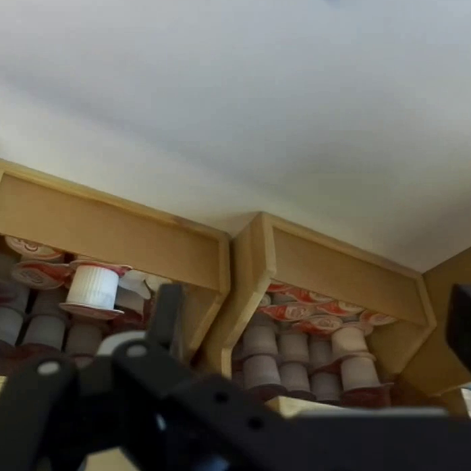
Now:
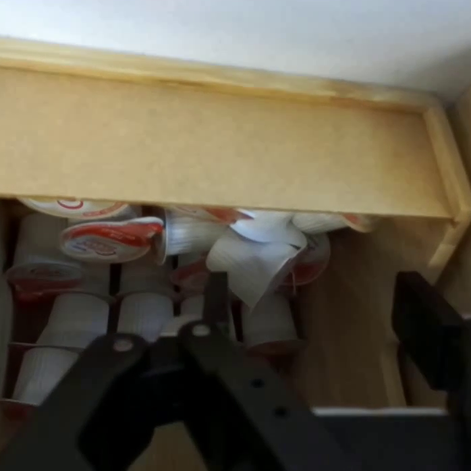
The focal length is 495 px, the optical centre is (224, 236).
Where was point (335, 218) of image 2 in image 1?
[167, 281]
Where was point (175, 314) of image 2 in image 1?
[65, 334]
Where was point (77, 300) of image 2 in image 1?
[5, 311]
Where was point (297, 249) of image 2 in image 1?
[144, 298]
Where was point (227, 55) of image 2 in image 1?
[127, 194]
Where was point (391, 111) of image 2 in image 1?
[203, 237]
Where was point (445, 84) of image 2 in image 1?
[230, 229]
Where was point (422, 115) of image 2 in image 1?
[218, 242]
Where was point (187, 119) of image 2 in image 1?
[101, 219]
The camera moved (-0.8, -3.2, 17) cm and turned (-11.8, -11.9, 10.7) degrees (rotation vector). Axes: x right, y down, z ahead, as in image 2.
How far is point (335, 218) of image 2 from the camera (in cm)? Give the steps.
In image 1: (167, 281)
Lens distortion: small
With the camera's turn undone = (167, 281) rotated by (11.8, 11.9, -10.7) degrees = (270, 179)
Shift in x = 270 − 335 = -65 px
Pixels from centre = 270 − 224 = 46 px
Depth = (focal length × move right − pixels from centre × move ahead) ÷ shift = (495 × (-0.8) − 46 × 17) ÷ (-65) = (-396 − 782) ÷ (-65) = -1178 ÷ (-65) = 18.1 cm
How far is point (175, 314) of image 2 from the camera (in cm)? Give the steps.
In image 1: (65, 334)
Lens distortion: small
With the camera's turn undone = (65, 334) rotated by (11.8, 11.9, -10.7) degrees = (185, 246)
Shift in y = 246 − 314 = -68 px
Pixels from centre = 246 − 236 = 10 px
Depth = (focal length × move down − pixels from centre × move ahead) ÷ shift = (495 × (-3.2) − 10 × 17) ÷ (-68) = (-1584 − 170) ÷ (-68) = -1754 ÷ (-68) = 25.8 cm
